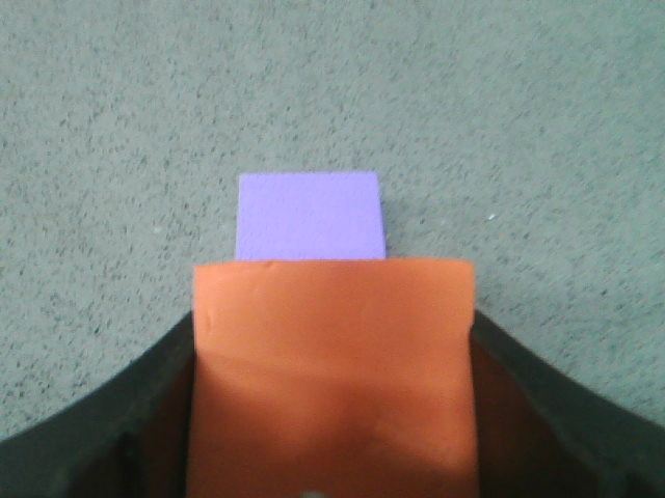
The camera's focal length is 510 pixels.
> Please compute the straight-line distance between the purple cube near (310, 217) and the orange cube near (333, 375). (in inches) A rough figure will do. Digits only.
5
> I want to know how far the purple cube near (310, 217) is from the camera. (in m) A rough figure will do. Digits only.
0.21
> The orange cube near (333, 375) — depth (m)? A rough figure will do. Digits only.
0.10
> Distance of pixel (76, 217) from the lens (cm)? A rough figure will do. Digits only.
28
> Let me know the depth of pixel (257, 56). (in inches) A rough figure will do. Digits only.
13
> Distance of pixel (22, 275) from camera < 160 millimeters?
No
